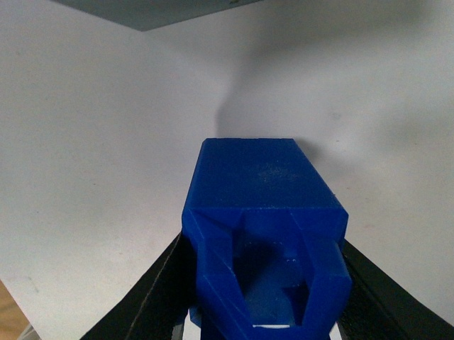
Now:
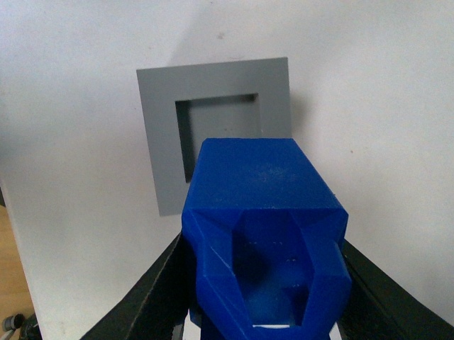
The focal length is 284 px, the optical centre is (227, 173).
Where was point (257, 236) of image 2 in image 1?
moved
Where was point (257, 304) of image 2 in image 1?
moved
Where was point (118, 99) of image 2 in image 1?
out of view
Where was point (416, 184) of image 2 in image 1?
out of view
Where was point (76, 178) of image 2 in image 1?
out of view
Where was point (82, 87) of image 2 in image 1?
out of view
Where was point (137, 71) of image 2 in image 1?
out of view
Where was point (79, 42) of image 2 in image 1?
out of view
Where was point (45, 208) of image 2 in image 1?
out of view
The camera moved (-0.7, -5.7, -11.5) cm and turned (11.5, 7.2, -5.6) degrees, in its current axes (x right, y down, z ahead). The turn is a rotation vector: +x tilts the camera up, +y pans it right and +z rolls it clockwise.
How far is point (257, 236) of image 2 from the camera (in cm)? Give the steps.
In image 1: it moved, so can't triangulate
Depth ≈ 7.6 cm
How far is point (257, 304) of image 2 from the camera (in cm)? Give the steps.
In image 1: it moved, so can't triangulate
Depth ≈ 7.8 cm
